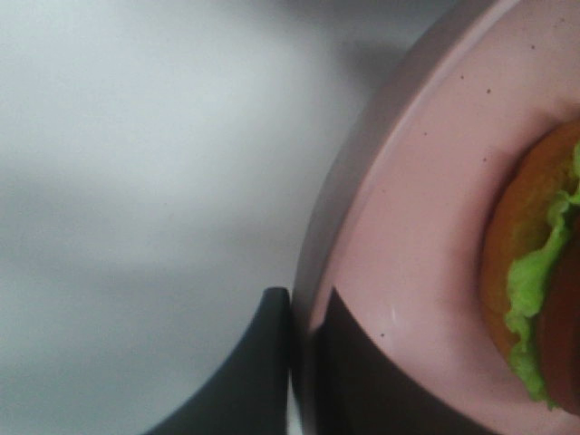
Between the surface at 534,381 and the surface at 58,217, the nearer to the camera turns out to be the surface at 534,381.
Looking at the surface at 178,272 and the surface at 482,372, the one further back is the surface at 178,272.
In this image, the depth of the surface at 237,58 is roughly 184 millimeters.
